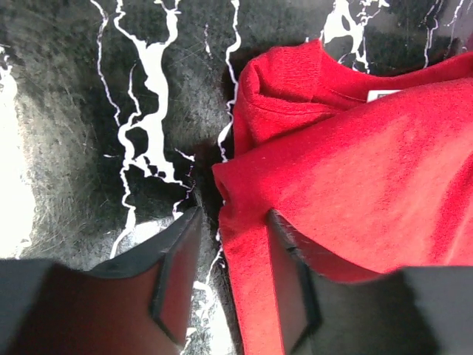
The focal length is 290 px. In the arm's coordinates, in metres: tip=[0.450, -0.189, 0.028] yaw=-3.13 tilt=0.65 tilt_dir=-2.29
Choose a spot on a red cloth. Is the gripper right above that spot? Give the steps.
Red cloth: at (372, 177)
Spot straight below the gripper: (233, 217)
Gap right in the image ≈ 0.076 m
Gap up in the image ≈ 0.016 m
Image right, in the arm's axes = (cos(yaw), sin(yaw)) = (cos(-3.13), sin(-3.13)) = (-1.000, -0.012)
Image up, in the arm's axes = (-sin(yaw), cos(yaw)) = (0.012, -1.000)
Move = gap right × image right + gap up × image up = 0.076 × (-1.000, -0.012) + 0.016 × (0.012, -1.000) = (-0.076, -0.017) m
Target = tip + move = (0.450, -0.189) + (-0.076, -0.017) = (0.374, -0.206) m
Distance to move = √((-0.076)² + (-0.017)²) = 0.078 m
Lined up (within 0.02 m)? 0.078 ≥ 0.02, so no
